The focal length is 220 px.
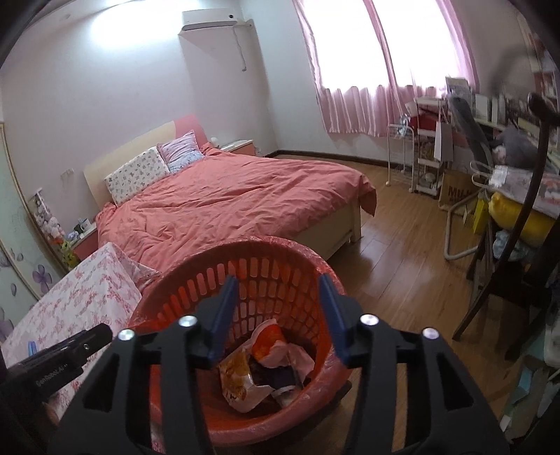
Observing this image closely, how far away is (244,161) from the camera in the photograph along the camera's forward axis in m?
1.627

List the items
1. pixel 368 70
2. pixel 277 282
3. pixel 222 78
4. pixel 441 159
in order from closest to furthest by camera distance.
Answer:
1. pixel 277 282
2. pixel 441 159
3. pixel 368 70
4. pixel 222 78

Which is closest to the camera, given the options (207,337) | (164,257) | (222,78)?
(207,337)

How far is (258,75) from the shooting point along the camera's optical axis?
2.562 meters

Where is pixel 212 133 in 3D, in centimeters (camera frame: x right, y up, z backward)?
(-84.7, 122.0, -247.9)

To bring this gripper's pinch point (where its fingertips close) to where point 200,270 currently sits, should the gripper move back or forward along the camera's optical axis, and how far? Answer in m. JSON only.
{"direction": "forward", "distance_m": 0.193}

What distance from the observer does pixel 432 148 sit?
1328mm

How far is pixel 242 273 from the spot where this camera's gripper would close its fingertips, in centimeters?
22.5

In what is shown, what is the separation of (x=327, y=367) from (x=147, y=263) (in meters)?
0.825

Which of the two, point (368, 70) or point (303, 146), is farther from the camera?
point (303, 146)

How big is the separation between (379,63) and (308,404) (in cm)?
232.4

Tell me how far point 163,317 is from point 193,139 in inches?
93.54

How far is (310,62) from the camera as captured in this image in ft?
6.216

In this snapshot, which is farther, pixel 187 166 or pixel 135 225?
pixel 187 166

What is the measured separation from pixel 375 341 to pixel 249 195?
1031 mm

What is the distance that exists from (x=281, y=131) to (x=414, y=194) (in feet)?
7.034

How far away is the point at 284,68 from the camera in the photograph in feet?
7.394

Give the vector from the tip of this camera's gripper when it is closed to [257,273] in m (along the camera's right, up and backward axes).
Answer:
(-0.035, -0.036, -0.213)

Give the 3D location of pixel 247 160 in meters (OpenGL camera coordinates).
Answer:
(-0.245, 0.547, -1.648)

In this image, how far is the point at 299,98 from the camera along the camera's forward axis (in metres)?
2.406

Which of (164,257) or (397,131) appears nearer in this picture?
(164,257)

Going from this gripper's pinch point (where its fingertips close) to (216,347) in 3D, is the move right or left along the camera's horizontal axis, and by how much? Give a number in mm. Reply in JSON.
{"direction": "left", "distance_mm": 24}

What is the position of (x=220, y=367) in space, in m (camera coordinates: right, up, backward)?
(-0.108, -0.257, -0.329)

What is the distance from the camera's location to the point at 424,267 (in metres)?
0.987

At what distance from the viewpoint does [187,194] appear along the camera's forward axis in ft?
4.525

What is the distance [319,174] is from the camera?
105.9cm

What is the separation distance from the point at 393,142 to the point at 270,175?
1.473 m
